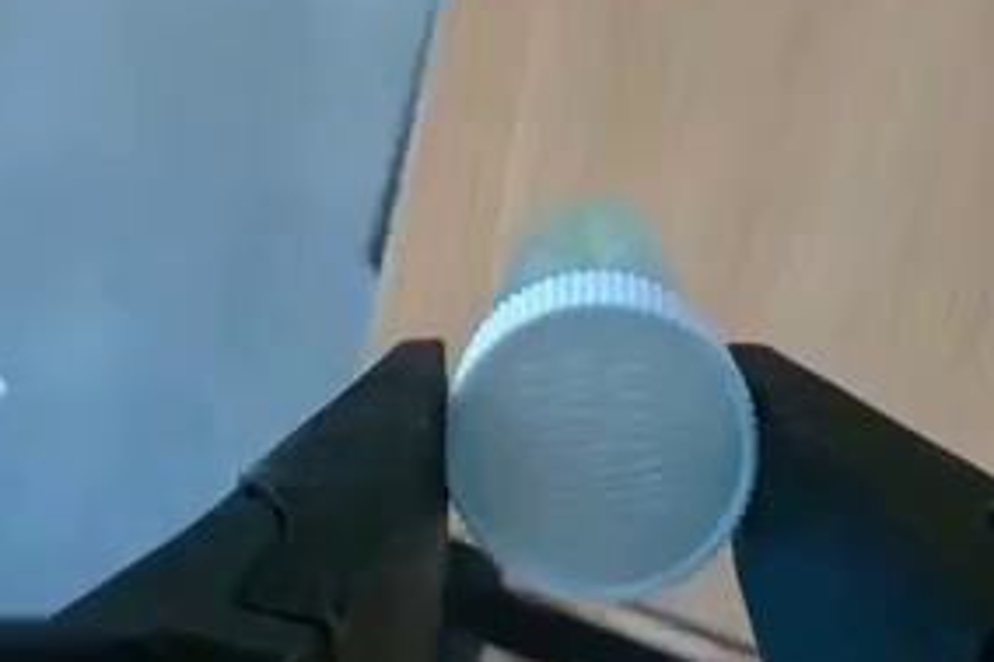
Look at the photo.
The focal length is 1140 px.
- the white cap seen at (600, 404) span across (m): 0.024
